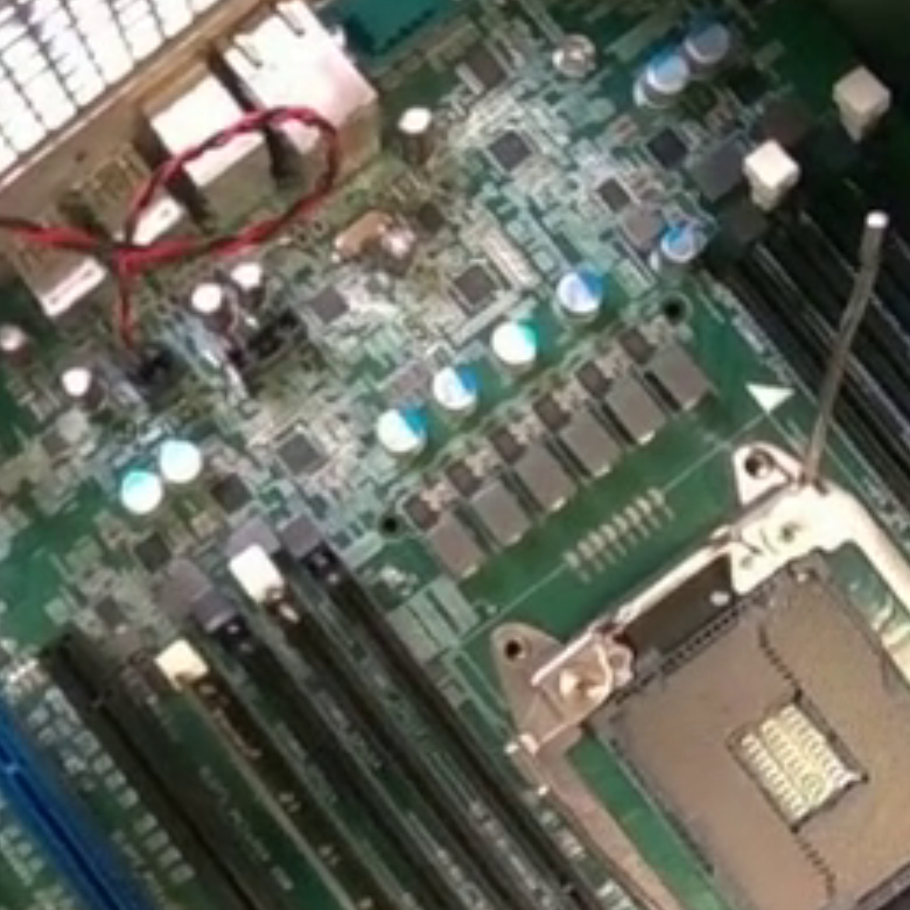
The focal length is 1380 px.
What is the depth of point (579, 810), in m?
0.25
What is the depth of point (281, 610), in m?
0.25
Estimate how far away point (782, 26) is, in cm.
25.9
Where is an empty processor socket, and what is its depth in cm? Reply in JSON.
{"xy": [806, 764], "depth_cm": 25.2}
